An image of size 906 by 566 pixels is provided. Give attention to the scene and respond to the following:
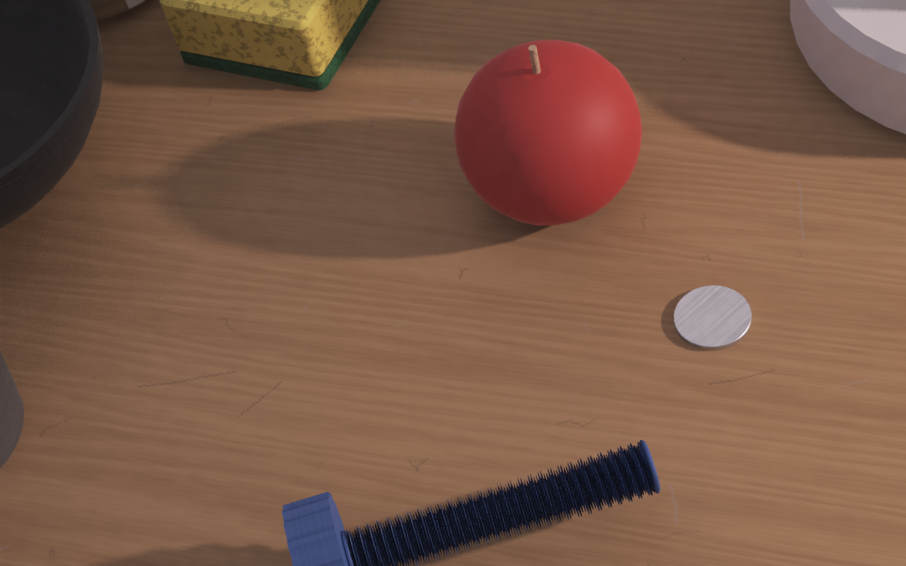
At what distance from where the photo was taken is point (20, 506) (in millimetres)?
524

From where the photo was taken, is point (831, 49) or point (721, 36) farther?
point (721, 36)

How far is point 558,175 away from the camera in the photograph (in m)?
0.52

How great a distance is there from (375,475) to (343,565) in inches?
2.34

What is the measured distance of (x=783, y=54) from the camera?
58.9cm

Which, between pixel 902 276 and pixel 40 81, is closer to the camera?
pixel 902 276

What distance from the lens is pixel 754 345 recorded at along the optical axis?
20.31 inches

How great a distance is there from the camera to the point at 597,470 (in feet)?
1.53

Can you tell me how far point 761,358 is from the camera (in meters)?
0.51

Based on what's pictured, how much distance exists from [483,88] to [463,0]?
0.367ft

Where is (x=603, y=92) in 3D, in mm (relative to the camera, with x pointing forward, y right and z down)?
(524, 46, -58)

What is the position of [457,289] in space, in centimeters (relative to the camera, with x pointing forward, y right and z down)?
(54.8, 0.1, 0.2)

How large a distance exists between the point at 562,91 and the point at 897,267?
116 millimetres

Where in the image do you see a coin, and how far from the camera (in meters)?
(712, 318), 0.522 meters

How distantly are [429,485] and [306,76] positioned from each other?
7.03 inches

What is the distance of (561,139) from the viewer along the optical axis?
517mm

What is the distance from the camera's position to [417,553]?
468 mm

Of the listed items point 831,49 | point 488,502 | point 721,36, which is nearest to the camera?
point 488,502
